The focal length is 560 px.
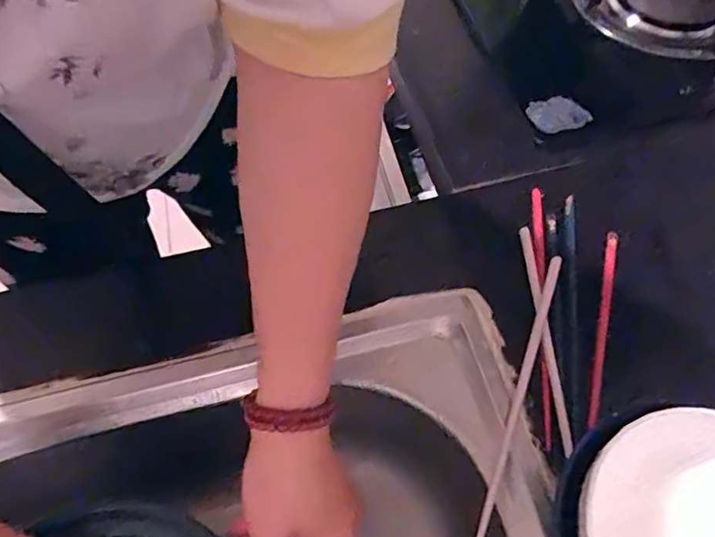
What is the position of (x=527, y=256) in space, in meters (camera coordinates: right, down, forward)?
(0.148, -0.010, 0.485)

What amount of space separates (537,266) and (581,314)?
0.176 ft

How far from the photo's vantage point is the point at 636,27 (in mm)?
718

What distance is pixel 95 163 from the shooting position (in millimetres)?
487

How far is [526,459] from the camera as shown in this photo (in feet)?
1.290

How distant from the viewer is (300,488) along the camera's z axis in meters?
0.325

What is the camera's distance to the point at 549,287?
0.466 meters

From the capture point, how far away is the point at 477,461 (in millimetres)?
403

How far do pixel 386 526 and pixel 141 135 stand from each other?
0.400m

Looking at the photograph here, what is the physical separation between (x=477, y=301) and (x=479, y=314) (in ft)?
0.041

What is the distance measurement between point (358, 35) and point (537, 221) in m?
0.273

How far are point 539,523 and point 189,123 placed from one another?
0.442 m

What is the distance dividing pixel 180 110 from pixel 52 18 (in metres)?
0.227

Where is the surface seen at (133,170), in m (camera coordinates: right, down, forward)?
(-0.206, -0.089, 0.530)

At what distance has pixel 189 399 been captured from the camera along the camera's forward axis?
0.440 m

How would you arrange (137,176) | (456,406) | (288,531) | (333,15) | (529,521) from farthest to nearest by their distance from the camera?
(137,176) → (456,406) → (529,521) → (288,531) → (333,15)

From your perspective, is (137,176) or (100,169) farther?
(137,176)

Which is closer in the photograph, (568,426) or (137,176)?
(568,426)

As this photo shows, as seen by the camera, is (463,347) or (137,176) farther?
(137,176)

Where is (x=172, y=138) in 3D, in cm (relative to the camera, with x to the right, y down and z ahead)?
(-16.9, -11.8, 52.8)

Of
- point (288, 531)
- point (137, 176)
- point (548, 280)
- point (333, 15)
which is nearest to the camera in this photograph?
point (333, 15)

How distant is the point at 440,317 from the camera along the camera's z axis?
1.493 ft

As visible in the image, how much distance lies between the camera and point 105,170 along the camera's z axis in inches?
19.69
